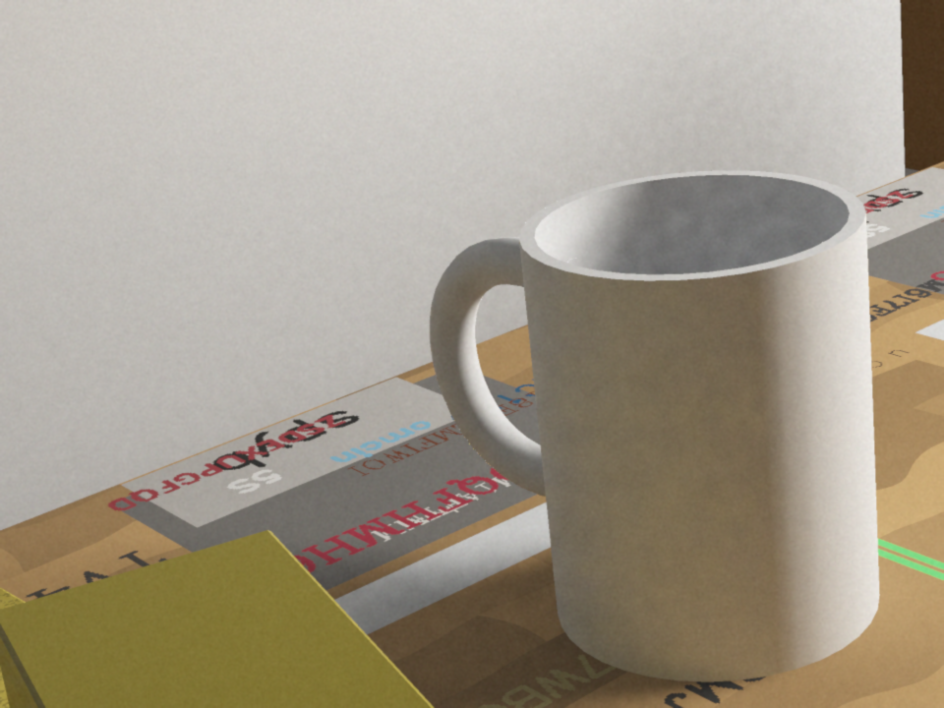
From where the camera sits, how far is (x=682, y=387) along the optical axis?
350 mm

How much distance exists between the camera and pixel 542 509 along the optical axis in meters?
0.448

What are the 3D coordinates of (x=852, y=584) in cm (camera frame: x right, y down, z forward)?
(7.3, 4.4, 37.6)

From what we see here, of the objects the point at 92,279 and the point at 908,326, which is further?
the point at 92,279

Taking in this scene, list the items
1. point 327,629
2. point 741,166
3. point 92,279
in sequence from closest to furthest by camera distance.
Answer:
1. point 327,629
2. point 92,279
3. point 741,166

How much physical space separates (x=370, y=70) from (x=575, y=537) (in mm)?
392

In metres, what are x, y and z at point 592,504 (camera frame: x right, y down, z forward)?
(0.023, 0.029, 0.369)

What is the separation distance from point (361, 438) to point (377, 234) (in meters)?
0.268

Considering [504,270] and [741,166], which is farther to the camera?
[741,166]

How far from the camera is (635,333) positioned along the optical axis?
34.9 centimetres

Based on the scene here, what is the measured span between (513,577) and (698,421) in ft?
0.272

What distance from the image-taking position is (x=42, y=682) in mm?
260

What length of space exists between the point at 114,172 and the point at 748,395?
379mm

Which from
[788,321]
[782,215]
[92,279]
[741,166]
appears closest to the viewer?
[788,321]

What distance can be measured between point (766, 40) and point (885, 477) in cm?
45.7

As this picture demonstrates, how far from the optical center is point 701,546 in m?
0.361

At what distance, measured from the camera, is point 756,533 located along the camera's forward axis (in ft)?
1.182

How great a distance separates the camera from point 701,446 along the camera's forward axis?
35.4 cm

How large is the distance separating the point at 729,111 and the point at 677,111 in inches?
1.27

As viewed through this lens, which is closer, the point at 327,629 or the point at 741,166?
the point at 327,629

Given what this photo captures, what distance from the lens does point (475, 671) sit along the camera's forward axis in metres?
0.385

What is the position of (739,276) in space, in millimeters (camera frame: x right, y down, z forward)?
(47, -14, 342)

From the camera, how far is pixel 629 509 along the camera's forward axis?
0.364 meters
